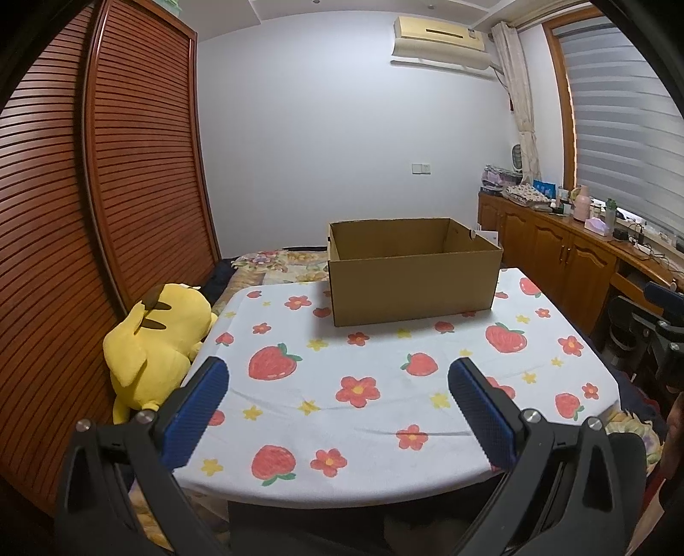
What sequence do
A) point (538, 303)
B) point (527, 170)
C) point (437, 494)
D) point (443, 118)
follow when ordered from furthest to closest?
point (443, 118)
point (527, 170)
point (538, 303)
point (437, 494)

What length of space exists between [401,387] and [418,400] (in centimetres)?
3.0

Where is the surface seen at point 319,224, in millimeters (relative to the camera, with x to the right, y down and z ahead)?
(-177, -515, 2252)

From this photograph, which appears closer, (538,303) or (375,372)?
(375,372)

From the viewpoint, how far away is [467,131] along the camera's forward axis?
187.4 centimetres

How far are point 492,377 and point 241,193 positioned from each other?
226.2 centimetres

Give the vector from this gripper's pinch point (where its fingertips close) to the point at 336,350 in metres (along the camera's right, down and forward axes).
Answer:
(-0.005, 0.068, 0.265)

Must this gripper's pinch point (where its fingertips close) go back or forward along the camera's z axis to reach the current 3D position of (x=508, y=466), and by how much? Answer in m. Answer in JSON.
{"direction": "back", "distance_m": 0.078}

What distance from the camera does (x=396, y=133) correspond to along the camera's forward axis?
1906mm

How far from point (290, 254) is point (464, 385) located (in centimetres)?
145.1

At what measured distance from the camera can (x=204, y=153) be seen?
1877 millimetres

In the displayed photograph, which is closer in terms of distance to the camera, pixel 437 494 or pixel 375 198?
pixel 437 494

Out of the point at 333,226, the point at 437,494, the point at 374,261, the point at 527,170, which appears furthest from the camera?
the point at 527,170

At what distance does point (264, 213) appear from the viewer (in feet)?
7.130

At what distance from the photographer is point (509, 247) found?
1.781 m

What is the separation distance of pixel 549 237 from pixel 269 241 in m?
2.237

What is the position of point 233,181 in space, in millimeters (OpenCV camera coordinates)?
(-923, -888, 2019)

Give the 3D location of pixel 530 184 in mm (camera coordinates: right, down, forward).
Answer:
(1576, -816, 1635)

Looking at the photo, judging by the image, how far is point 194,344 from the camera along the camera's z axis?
24.50 inches

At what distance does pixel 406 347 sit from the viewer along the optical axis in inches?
15.21

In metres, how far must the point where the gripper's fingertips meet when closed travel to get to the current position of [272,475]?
0.196

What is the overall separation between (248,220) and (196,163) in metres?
1.164

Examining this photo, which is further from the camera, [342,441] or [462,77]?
[462,77]

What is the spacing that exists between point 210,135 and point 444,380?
94.93 inches

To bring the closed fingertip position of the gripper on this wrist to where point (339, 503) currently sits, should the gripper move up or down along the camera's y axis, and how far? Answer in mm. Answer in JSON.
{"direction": "down", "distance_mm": 177}

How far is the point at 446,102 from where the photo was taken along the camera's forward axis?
175.9 centimetres

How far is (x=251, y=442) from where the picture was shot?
0.249 metres
